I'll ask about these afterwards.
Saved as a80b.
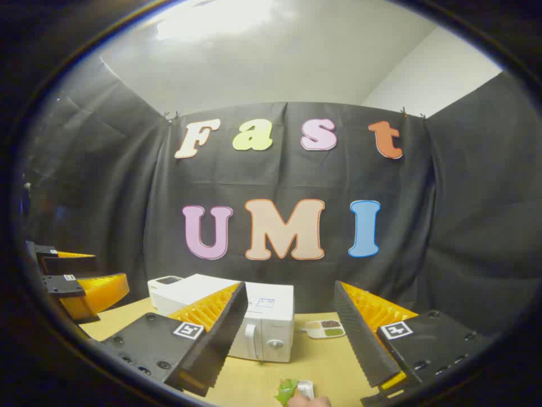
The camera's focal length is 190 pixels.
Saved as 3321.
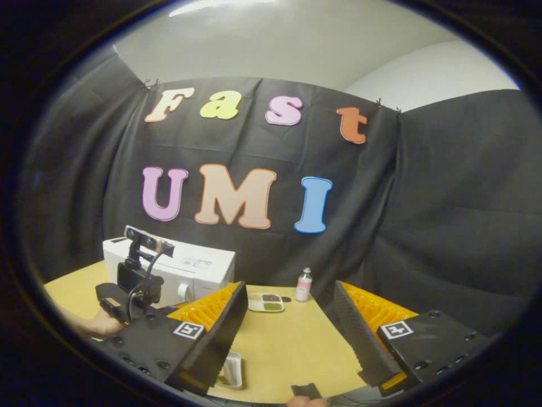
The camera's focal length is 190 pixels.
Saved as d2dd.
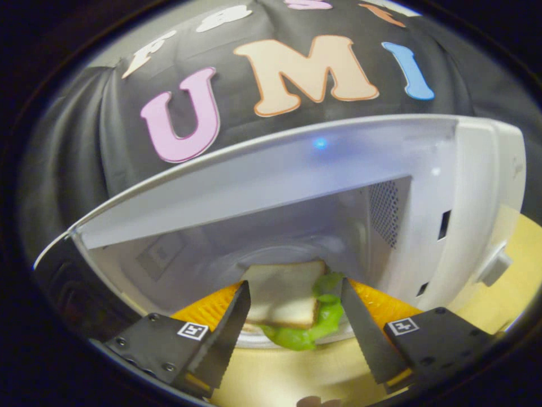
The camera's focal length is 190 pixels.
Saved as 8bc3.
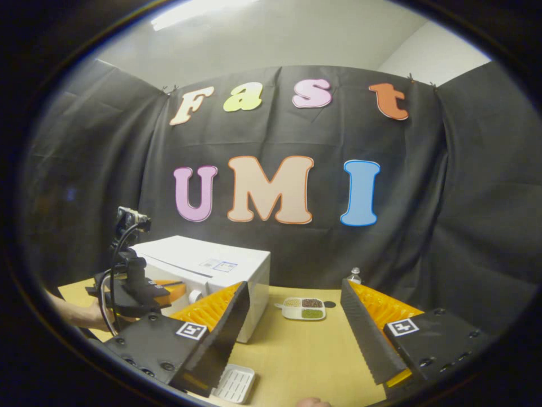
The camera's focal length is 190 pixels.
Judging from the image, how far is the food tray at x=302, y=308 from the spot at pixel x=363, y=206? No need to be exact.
About 54 centimetres.
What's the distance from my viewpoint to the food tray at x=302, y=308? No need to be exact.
About 58 centimetres.
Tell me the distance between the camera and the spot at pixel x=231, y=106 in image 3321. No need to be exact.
About 87 centimetres.
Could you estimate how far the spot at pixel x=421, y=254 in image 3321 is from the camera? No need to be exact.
About 58 centimetres.
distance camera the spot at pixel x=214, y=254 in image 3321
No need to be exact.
About 67 centimetres.
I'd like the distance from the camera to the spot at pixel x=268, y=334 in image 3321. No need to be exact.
About 49 centimetres.
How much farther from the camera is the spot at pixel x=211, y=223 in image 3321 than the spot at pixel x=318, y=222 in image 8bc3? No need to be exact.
13 centimetres.
